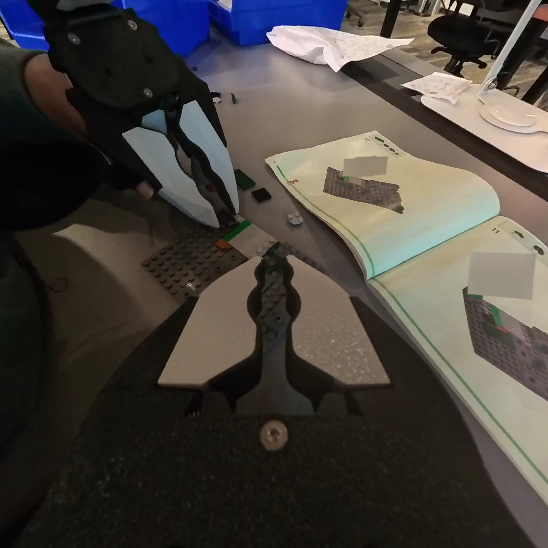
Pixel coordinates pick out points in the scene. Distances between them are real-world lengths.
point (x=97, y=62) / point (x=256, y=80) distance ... 34.4 centimeters.
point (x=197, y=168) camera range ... 23.3 centimeters.
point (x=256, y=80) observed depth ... 40.9 centimeters.
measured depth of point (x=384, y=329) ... 8.0 centimeters.
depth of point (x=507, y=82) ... 137.4 centimeters.
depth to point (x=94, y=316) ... 17.4 centimeters.
